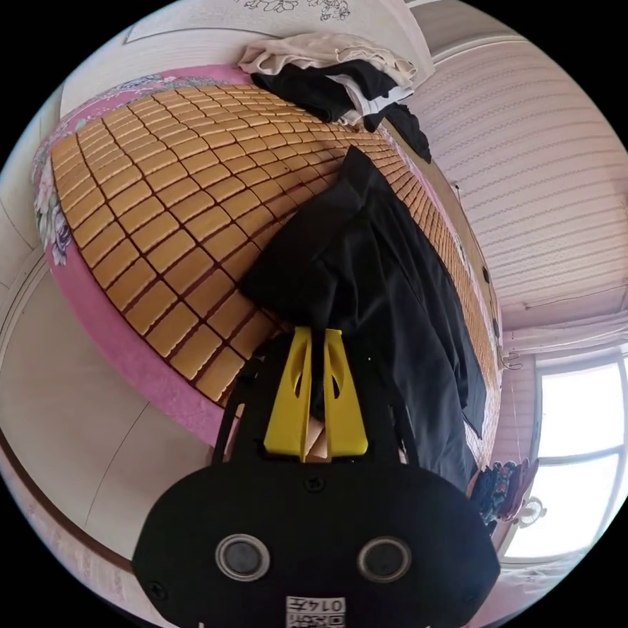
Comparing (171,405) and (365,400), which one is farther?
(171,405)

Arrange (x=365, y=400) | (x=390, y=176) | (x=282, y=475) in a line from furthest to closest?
1. (x=390, y=176)
2. (x=365, y=400)
3. (x=282, y=475)

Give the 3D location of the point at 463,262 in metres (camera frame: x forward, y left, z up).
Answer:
(0.787, -0.725, 0.264)

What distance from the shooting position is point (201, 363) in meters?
0.140

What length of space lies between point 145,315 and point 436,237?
0.720 metres

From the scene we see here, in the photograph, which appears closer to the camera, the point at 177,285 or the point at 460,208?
the point at 177,285

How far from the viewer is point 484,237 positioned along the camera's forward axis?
146.8cm

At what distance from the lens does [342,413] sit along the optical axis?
70mm

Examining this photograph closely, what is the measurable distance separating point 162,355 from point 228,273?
0.291ft

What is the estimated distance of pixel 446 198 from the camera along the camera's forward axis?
3.166 ft

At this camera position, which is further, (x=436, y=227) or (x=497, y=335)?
(x=497, y=335)

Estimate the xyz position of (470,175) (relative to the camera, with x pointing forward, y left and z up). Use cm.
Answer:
(119.1, -138.1, 128.3)

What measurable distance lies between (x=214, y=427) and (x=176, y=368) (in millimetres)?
59

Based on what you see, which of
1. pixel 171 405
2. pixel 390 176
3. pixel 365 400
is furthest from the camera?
pixel 390 176

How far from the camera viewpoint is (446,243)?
617mm

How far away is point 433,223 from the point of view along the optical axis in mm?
569

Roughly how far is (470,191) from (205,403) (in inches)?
89.46

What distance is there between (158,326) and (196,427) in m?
0.088

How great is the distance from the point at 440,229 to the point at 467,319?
35.7 cm

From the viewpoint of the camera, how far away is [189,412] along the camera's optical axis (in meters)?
0.132

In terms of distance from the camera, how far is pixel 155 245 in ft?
0.437

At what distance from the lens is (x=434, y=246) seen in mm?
481

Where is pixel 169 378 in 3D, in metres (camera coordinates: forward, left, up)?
(0.126, 0.113, -0.048)
